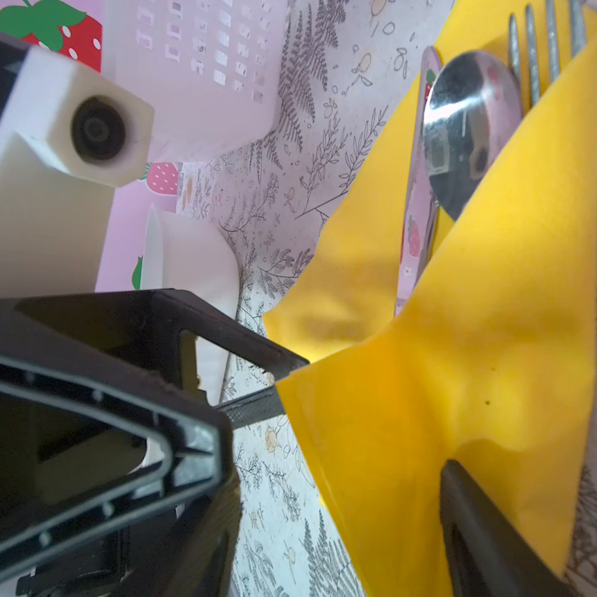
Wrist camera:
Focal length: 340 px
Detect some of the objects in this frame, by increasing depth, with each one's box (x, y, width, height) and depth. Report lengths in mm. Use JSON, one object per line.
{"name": "metal fork", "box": [508, 0, 78, 107], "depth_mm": 87}
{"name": "metal spoon", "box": [423, 51, 99, 169], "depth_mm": 97}
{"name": "knife with pink handle", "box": [395, 46, 47, 269], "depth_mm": 130}
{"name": "white plastic basket", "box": [102, 0, 186, 162], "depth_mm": 200}

